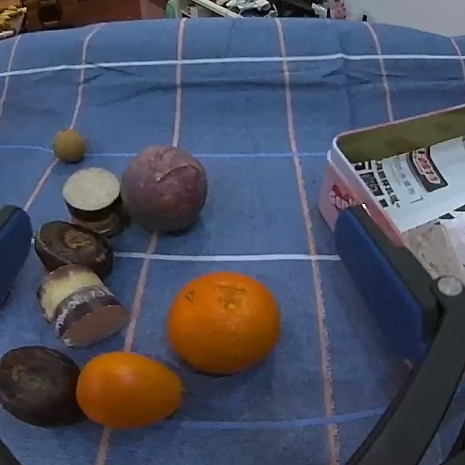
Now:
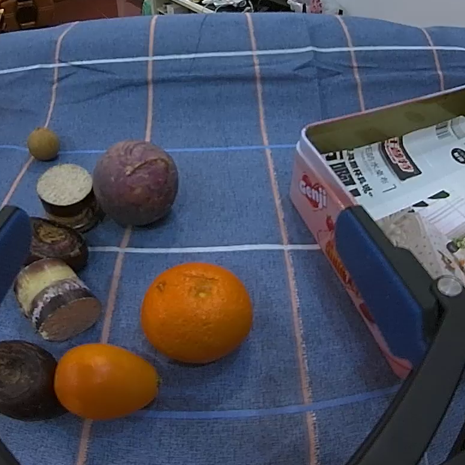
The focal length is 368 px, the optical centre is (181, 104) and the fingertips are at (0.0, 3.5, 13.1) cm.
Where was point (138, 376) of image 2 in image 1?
[161, 385]
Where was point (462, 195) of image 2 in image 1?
out of view
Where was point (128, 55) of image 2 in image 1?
[157, 58]
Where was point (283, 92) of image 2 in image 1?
[312, 99]
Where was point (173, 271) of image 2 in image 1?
[203, 281]
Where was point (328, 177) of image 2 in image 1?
[359, 187]
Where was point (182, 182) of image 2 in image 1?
[210, 189]
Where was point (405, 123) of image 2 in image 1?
[433, 134]
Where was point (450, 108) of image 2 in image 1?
out of view
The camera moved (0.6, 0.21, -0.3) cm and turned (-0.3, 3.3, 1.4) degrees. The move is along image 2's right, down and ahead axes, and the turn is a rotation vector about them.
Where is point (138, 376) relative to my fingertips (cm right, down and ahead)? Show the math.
Match in image 1: (161, 385)
Lens distortion: too large to triangulate
Depth ≈ 10.9 cm
Right of the camera ≈ -1.6 cm
Down from the camera ≈ 10.1 cm
Offset = (right, down, depth) - fingertips = (-1.6, 10.1, 10.9) - (0.0, 3.5, 13.1) = (-1.6, 6.6, -2.2) cm
Is that point where the fingertips would close? no
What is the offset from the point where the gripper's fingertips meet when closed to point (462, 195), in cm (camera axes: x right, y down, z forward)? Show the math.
Match in image 1: out of view, so can't triangulate
Depth ≈ 19.2 cm
Right of the camera ≈ 19.3 cm
Down from the camera ≈ 6.3 cm
Offset = (right, down, depth) - fingertips = (19.3, 6.3, 19.2) - (0.0, 3.5, 13.1) = (19.3, 2.8, 6.1) cm
Is that point where the fingertips would close? no
